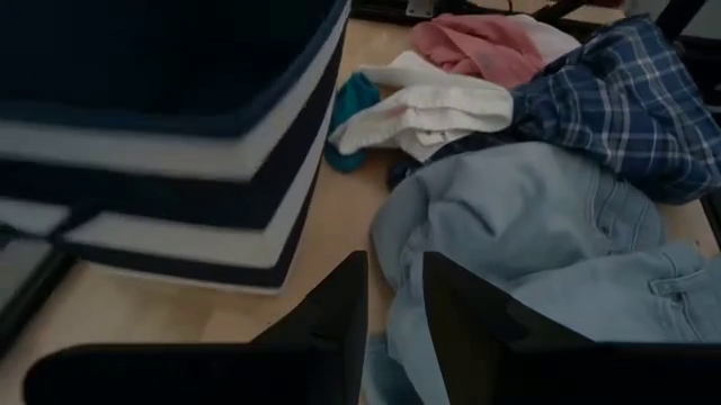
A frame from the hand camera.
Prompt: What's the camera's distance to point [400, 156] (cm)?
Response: 49.0

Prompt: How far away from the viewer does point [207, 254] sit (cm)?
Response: 28.7

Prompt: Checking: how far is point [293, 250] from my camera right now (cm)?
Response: 36.2

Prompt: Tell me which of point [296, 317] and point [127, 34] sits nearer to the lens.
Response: point [296, 317]

